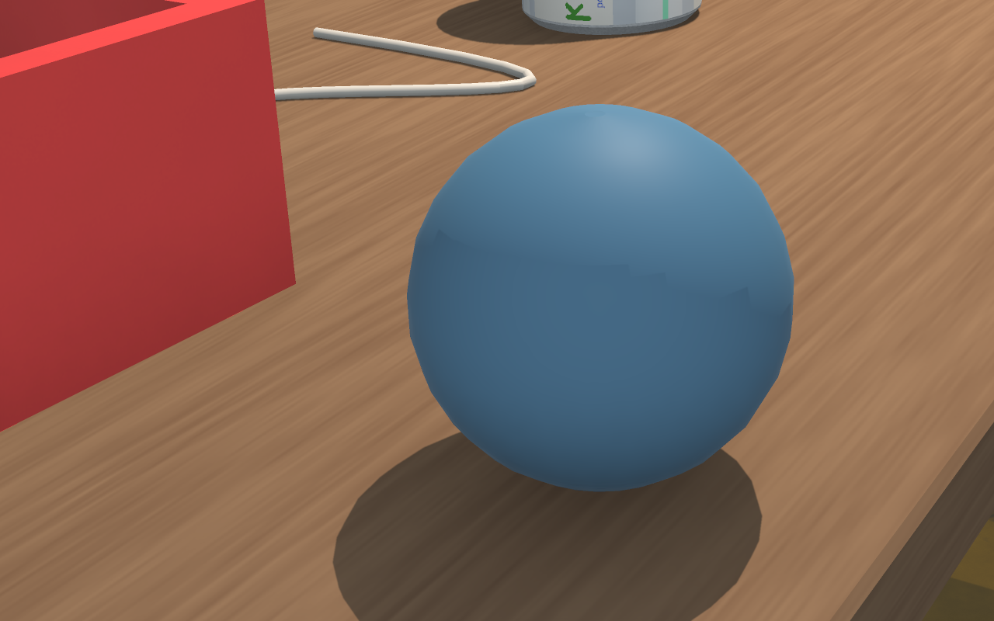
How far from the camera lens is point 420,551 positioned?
0.284 meters

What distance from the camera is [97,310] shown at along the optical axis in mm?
349

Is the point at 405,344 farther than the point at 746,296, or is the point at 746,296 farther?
the point at 405,344

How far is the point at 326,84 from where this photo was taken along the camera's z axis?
56.5 cm

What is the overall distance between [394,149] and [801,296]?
0.166 m

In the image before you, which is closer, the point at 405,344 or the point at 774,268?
the point at 774,268

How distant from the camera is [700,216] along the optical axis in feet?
0.867

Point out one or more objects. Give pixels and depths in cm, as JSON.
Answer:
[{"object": "ball", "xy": [600, 297], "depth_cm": 25.8}]

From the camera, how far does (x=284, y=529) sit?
0.293 m

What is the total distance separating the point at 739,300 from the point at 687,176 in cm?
2.3

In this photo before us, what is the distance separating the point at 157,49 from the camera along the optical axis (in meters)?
0.346

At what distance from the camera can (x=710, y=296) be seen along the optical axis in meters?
0.262

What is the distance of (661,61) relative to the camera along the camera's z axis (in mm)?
572

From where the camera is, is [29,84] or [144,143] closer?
[29,84]

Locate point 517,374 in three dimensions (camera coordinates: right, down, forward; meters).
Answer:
(0.004, 0.011, 0.264)

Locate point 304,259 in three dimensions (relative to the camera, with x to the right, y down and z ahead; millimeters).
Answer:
(-52, -14, 414)

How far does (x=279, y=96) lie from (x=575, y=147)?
0.974ft

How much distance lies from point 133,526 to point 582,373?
97mm
